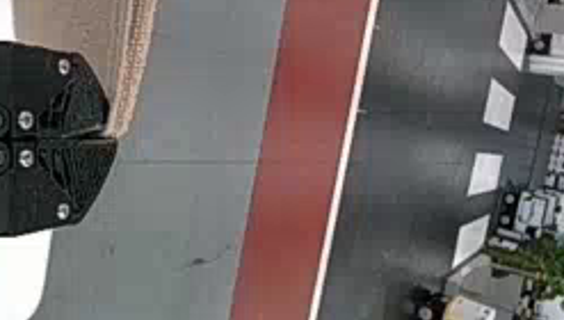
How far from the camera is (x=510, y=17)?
6.321 m

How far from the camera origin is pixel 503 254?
8.091 metres

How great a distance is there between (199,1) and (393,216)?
9.205 feet

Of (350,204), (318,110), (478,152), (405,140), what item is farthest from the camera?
(478,152)

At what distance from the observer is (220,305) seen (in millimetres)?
2274

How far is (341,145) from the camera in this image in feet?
9.785

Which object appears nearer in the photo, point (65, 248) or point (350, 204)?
point (65, 248)

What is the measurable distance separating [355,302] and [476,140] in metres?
3.182

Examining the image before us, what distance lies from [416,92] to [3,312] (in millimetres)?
3745

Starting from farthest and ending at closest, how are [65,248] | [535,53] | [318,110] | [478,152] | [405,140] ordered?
[535,53]
[478,152]
[405,140]
[318,110]
[65,248]

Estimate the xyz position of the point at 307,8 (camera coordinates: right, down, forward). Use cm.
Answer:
(11.9, -72.9, 234.7)

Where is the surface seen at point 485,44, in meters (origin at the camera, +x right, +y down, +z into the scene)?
(2.281, -1.299, 5.513)

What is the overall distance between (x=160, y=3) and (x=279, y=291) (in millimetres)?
1702

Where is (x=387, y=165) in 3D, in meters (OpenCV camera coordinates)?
(0.780, 0.039, 3.705)

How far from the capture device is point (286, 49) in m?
2.286

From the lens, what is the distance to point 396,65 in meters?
3.449

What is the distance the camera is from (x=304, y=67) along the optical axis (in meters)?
2.448

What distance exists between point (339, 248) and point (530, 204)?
22.039 feet

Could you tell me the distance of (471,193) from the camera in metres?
6.442

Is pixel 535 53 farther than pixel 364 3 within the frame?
Yes

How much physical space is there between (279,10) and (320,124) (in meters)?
0.744

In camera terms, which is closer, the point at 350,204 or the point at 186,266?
the point at 186,266

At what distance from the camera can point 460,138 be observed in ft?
17.567
